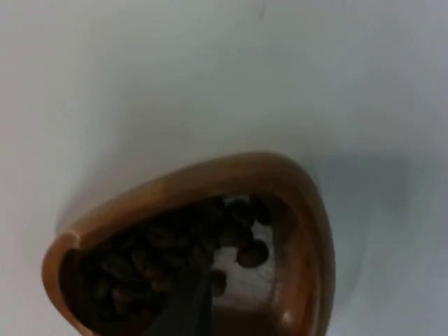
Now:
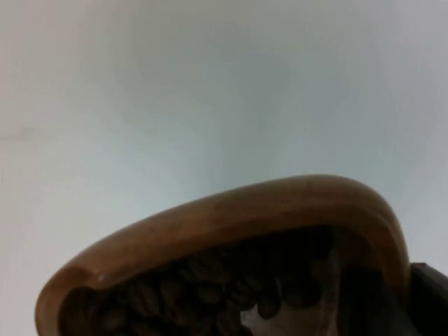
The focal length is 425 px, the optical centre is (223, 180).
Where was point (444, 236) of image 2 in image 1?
out of view
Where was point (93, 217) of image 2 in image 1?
out of view
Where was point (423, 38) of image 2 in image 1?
out of view
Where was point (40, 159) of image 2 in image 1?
out of view
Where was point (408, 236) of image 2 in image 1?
out of view
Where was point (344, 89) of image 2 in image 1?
out of view
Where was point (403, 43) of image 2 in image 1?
out of view
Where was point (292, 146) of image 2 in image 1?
out of view
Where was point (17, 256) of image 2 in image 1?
out of view
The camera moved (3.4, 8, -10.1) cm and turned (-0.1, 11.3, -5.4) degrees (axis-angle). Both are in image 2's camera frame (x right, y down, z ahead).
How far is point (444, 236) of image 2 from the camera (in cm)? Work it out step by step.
Match in image 1: out of view, so can't triangulate
Depth ≈ 31.6 cm
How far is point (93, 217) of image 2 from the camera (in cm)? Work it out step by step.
Match in image 1: out of view, so can't triangulate
Depth ≈ 27.3 cm
